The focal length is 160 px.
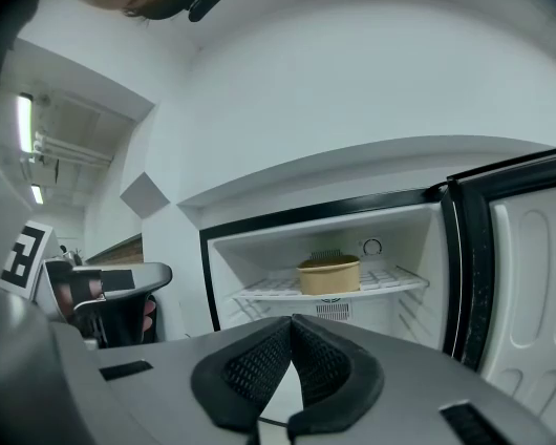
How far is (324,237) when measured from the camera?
1.322ft

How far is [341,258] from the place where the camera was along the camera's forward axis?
377 mm

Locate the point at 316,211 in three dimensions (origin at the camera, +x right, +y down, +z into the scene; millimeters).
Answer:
(52, -16, 213)

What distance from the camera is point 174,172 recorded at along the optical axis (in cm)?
78.8

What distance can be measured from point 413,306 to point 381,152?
0.51m

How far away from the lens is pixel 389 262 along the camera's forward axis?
32.9 cm

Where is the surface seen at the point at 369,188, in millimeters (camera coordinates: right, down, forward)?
(358, -141, 561)

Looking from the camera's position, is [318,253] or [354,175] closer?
[318,253]

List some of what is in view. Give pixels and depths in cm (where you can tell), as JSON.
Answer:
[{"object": "tan round container", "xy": [327, 276], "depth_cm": 22.8}, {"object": "wire shelf", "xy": [386, 280]}]

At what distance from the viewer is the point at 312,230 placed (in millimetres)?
235

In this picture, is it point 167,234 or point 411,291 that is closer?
point 411,291

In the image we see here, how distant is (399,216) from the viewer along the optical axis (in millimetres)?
180

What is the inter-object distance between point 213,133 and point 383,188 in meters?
0.81

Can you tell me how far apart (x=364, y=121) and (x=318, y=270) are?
520 mm

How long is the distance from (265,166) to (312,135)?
0.20 metres

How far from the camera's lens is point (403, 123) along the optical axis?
39.0cm

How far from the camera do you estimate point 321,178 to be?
644mm

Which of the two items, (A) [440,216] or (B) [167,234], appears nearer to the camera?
(A) [440,216]
